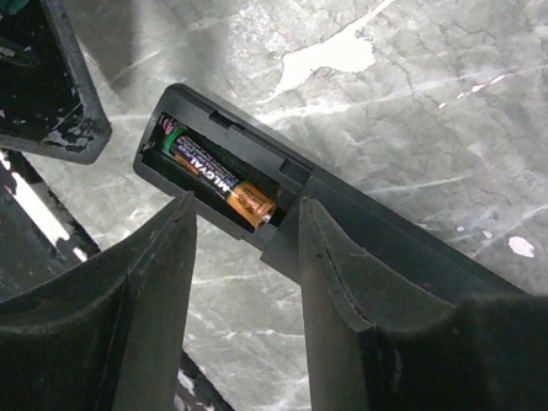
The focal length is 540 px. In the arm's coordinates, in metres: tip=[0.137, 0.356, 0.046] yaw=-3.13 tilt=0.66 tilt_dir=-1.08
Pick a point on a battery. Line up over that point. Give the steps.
Battery: at (246, 198)
Where the gripper would land: (272, 179)
Error right in the image ~ -0.006 m
Error up in the image ~ -0.006 m
Image right, in the arm's axes = (cos(yaw), sin(yaw)) = (cos(-3.13), sin(-3.13)) = (-1.000, -0.012)
Image up, in the arm's axes = (-sin(yaw), cos(yaw)) = (0.012, -1.000)
Move = error right * image right + error up * image up = -0.006 * (-1.000, -0.012) + (-0.006) * (0.012, -1.000) = (0.006, 0.006) m
New position = tip + move = (0.137, 0.356) + (0.006, 0.006) = (0.143, 0.362) m
Length of the move = sqrt(0.006**2 + 0.006**2) = 0.008 m
Lined up before moving (within 0.02 m)? 0.008 < 0.02, so yes
